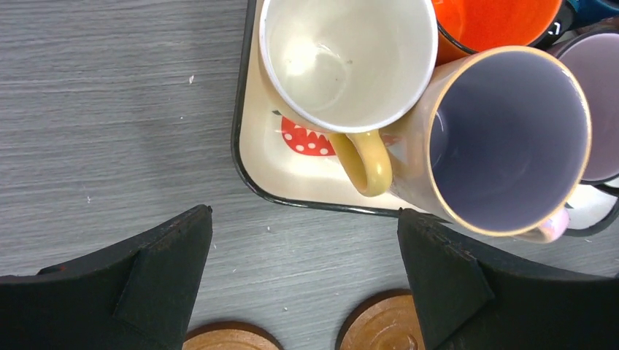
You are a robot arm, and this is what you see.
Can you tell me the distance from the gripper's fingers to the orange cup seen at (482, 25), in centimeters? The orange cup seen at (482, 25) is 18.5 centimeters away.
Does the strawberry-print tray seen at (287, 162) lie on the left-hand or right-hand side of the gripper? Should be left.
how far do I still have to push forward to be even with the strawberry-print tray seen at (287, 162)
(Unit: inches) 3.1 inches in the pointing direction.
